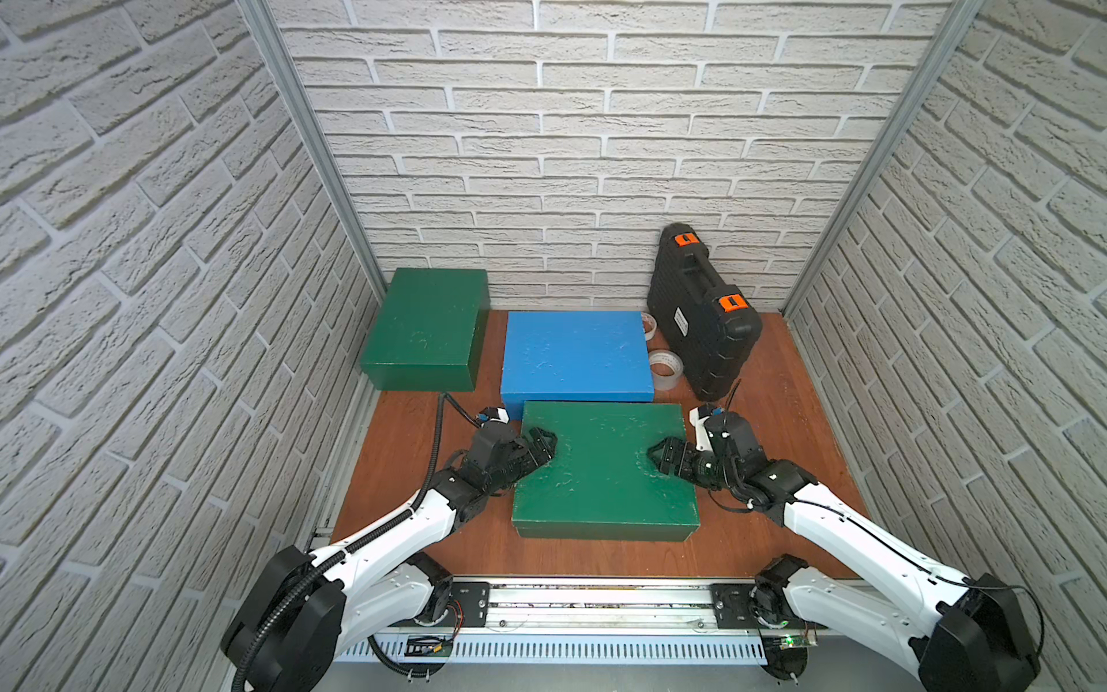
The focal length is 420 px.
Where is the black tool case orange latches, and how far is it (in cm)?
(683, 281), 98.4 cm
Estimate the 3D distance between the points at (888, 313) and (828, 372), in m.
0.247
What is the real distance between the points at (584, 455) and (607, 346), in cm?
28.7
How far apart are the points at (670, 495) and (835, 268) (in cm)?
74.9
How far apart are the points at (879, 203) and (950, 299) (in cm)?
29.8
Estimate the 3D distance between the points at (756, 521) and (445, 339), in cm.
79.7
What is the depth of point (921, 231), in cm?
80.3
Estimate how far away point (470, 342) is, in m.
1.002
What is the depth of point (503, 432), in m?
0.674
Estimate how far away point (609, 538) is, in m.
0.832
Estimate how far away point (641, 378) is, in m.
0.938
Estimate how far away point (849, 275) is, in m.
1.010
